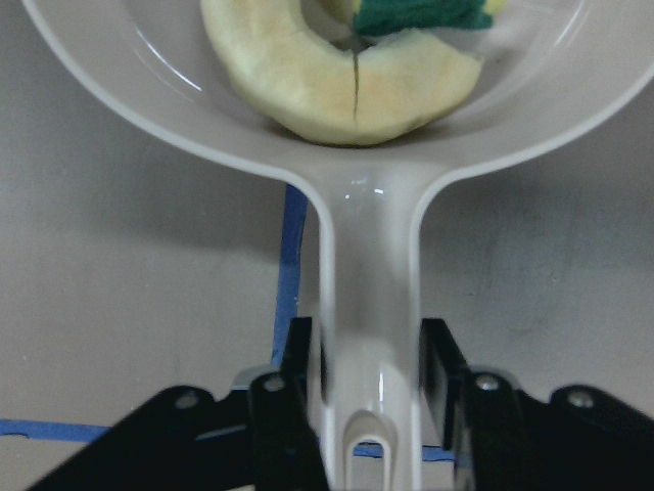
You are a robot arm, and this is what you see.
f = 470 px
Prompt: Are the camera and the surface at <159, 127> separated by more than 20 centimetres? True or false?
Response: False

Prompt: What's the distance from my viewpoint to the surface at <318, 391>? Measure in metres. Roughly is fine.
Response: That's 0.15 metres.

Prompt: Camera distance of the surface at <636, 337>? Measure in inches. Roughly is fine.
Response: I'd estimate 9 inches.

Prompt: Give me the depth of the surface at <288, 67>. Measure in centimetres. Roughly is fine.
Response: Its depth is about 16 centimetres.

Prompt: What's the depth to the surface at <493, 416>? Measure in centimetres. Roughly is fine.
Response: Somewhere near 9 centimetres.

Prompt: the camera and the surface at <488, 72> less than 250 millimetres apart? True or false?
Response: True

